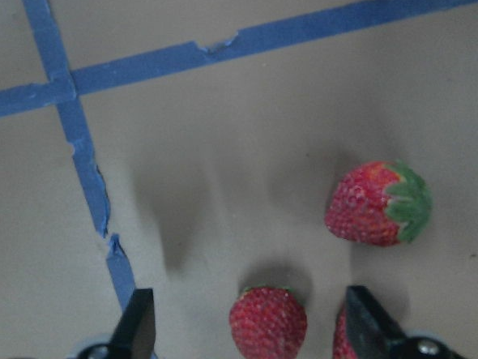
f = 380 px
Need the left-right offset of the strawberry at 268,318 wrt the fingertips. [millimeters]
Right 7 mm

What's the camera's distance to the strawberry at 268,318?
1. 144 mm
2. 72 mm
1

